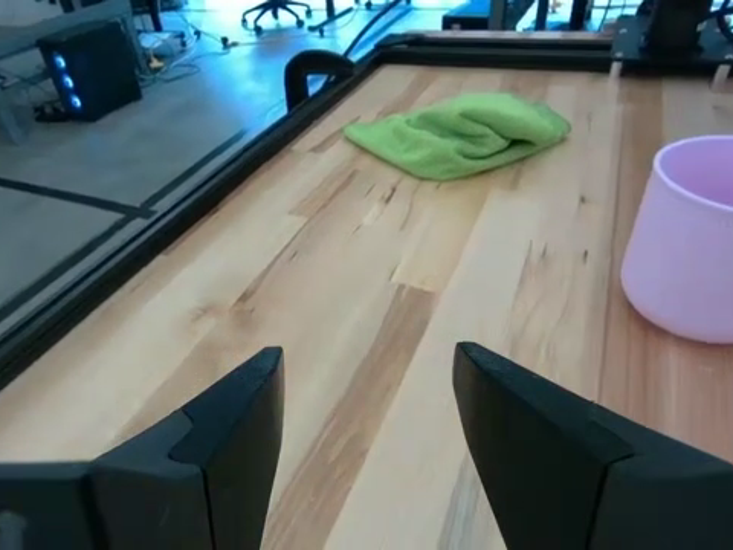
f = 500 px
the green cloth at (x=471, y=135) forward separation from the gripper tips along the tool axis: 14 inches
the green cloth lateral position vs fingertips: 5 inches to the right
